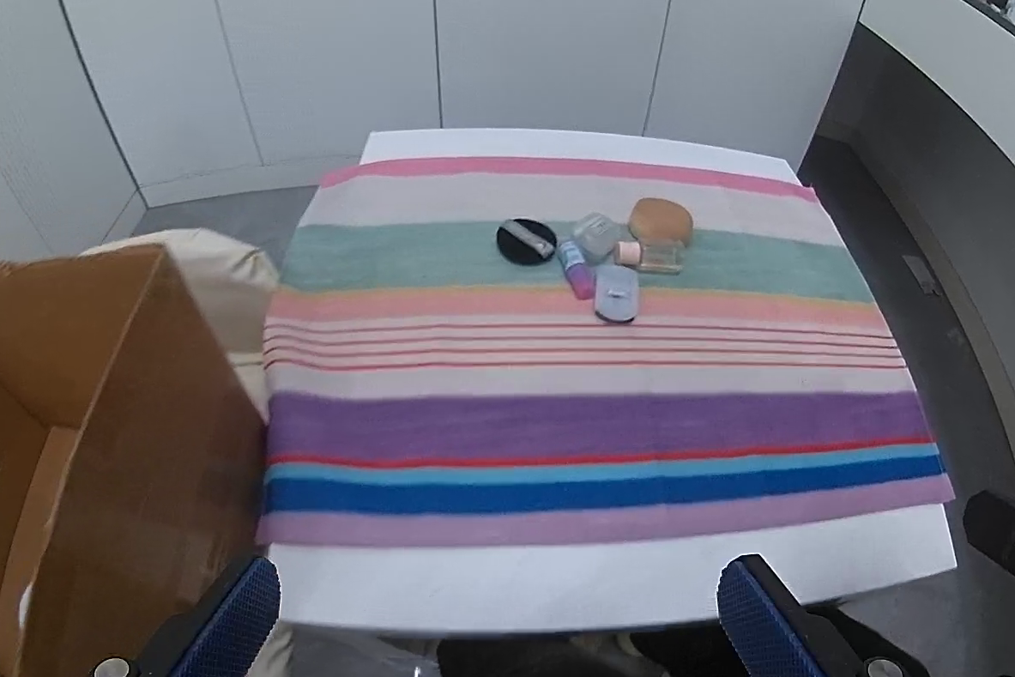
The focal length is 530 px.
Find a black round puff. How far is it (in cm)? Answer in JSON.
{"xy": [527, 241], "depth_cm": 44.3}
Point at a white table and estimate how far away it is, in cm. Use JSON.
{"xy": [501, 584], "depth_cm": 31.7}
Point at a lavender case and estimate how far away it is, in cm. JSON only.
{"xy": [617, 294], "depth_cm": 41.8}
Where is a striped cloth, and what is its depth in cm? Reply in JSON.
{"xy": [587, 421], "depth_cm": 37.3}
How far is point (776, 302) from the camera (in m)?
0.439
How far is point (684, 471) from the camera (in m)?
0.355
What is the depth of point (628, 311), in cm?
41.5
